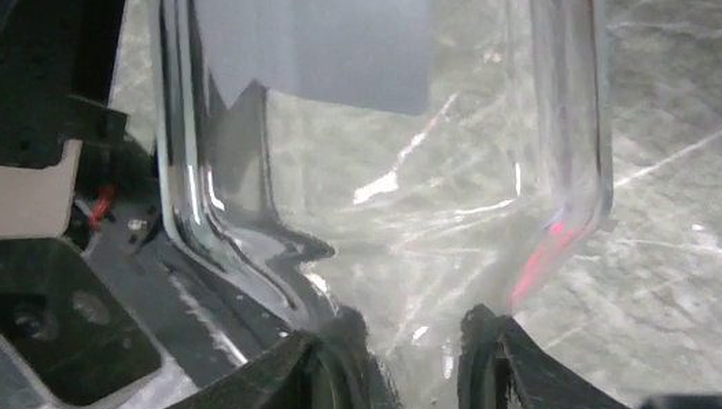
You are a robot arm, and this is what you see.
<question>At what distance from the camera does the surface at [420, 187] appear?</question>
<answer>4.6 in</answer>
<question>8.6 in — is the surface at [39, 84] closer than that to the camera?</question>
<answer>Yep</answer>
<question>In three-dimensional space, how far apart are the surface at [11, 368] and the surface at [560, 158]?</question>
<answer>4.4 in</answer>
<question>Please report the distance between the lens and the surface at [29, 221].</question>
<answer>5.3 in</answer>
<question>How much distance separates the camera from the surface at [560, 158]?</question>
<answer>4.7 in</answer>
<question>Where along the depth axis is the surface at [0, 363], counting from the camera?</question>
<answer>4.5 in</answer>
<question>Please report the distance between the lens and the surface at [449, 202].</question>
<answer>4.6 in</answer>
